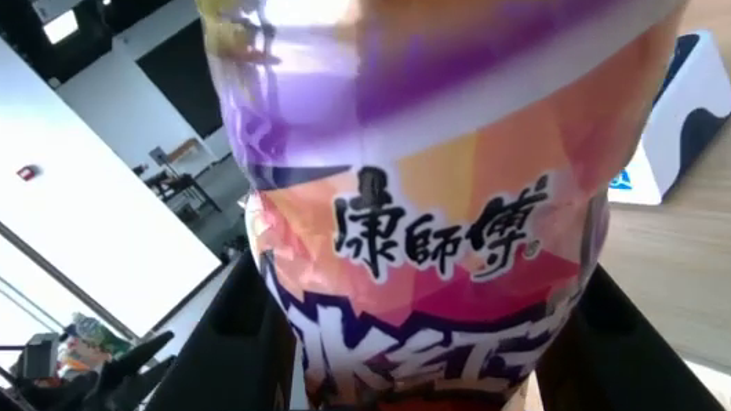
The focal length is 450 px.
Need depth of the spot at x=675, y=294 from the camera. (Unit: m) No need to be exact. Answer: 0.25 m.
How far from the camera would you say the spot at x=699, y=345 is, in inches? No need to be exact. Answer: 9 in.
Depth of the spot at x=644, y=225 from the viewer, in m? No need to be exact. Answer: 0.30 m.
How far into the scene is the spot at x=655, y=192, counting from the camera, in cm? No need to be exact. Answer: 29 cm.
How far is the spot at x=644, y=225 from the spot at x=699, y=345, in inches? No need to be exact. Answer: 4 in.
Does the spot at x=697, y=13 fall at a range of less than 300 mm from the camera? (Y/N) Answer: N.
